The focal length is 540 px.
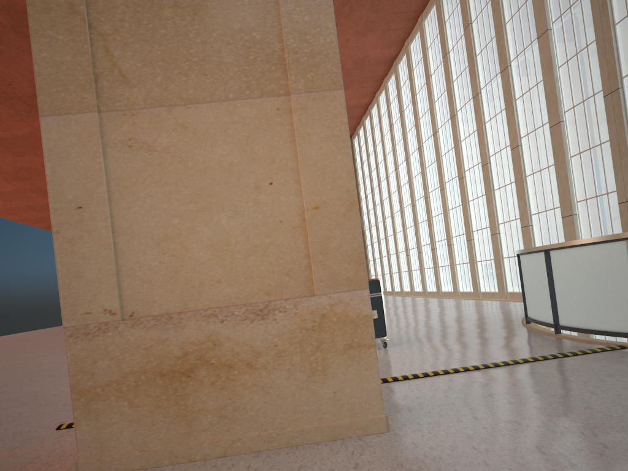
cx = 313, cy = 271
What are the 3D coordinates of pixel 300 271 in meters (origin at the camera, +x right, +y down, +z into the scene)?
(-0.13, 0.01, 5.50)

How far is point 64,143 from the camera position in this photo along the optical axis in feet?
17.4

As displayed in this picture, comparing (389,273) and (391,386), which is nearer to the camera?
(391,386)

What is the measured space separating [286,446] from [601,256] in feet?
21.0

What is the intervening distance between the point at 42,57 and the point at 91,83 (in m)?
0.54

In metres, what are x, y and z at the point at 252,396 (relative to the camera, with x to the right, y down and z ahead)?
(-0.61, 1.24, 5.38)

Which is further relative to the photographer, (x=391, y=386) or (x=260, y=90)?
(x=391, y=386)

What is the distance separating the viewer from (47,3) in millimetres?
5342

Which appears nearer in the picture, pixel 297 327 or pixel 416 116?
pixel 297 327

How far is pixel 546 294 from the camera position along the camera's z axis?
10.9 m

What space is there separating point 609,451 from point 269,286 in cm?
326

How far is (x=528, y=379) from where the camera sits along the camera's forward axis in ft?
23.0

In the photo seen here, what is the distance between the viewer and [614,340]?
1883 centimetres

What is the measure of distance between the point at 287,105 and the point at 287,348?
2.47m

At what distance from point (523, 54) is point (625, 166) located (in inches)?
316

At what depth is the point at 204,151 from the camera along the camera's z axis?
17.9 ft

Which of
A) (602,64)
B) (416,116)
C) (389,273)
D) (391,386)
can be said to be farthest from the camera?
(389,273)

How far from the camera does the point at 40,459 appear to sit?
19.9ft

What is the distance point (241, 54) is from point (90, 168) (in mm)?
1900

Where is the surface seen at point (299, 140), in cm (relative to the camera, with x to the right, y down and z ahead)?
(-15, -133, 552)

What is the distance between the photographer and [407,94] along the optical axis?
38.8 meters

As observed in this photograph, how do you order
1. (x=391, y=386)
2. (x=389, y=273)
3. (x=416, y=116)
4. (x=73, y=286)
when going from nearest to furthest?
(x=73, y=286)
(x=391, y=386)
(x=416, y=116)
(x=389, y=273)

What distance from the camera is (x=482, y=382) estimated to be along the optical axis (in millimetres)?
7212
